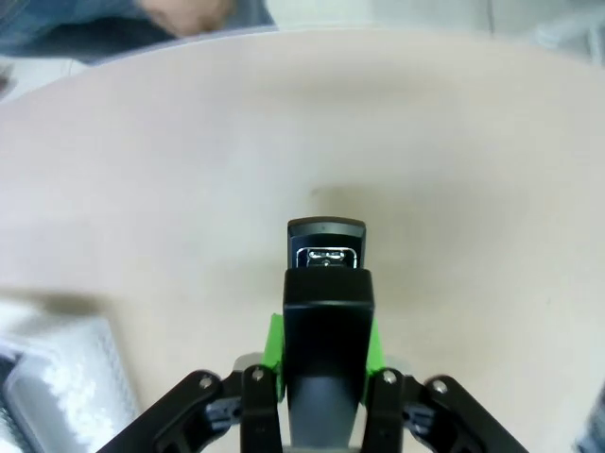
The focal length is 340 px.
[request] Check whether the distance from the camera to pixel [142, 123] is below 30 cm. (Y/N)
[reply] Y
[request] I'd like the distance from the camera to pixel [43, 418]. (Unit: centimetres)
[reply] 18.3 cm from the camera.
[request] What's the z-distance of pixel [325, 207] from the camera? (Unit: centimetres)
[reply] Its depth is about 20.0 cm.
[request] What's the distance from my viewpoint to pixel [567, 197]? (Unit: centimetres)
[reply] I'd estimate 18.7 cm.
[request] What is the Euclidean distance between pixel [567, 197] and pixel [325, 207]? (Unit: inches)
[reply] It comes to 6.7 in.
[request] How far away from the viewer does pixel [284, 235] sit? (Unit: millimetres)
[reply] Maybe 206 mm.
